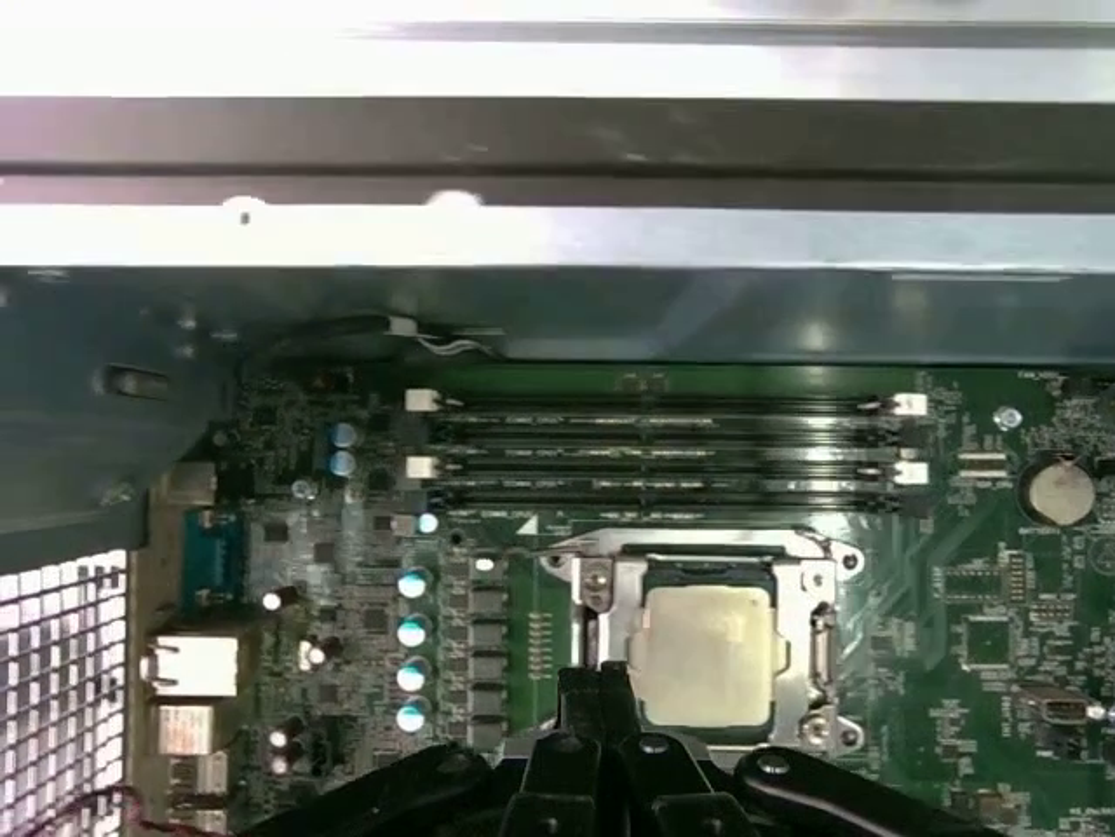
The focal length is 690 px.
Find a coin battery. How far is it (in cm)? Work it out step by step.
Pixel: (1053, 494)
Edge pixels: (1023, 494), (1096, 494)
Apparent span = 1096 - 1023 = 73 px
True span ≈ 2.3 cm
Depth = focal length * true span / apparent span = 690 * 2.3 / 73 = 21.7 cm
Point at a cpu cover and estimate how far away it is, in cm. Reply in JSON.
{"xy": [824, 639], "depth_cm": 21.4}
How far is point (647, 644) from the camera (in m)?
0.213
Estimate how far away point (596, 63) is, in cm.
25.3
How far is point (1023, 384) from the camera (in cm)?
22.3
